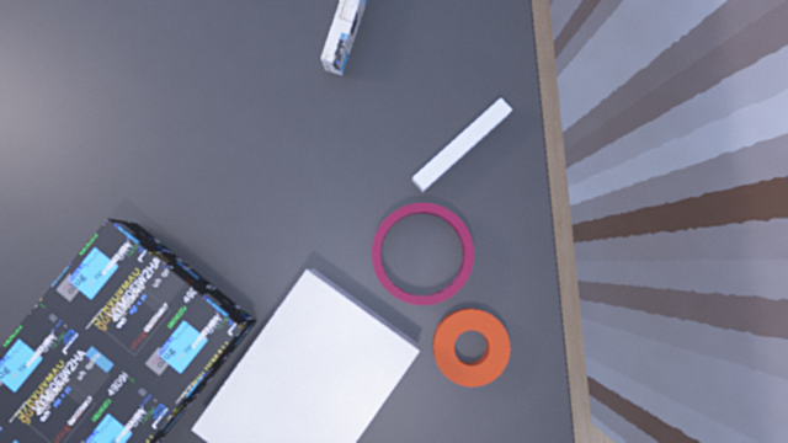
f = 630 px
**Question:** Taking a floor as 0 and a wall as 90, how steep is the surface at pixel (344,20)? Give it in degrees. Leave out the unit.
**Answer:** 1

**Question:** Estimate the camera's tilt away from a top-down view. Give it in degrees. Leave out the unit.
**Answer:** 4

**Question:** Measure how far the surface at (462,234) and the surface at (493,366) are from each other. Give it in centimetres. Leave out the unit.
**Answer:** 12

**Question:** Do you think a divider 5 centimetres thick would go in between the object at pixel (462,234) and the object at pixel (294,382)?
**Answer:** No

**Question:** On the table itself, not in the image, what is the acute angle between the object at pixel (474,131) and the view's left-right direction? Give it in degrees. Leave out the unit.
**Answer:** 42

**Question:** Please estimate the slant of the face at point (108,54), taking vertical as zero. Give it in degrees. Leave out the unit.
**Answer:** 90

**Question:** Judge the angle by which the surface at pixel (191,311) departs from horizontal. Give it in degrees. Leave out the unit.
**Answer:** 0

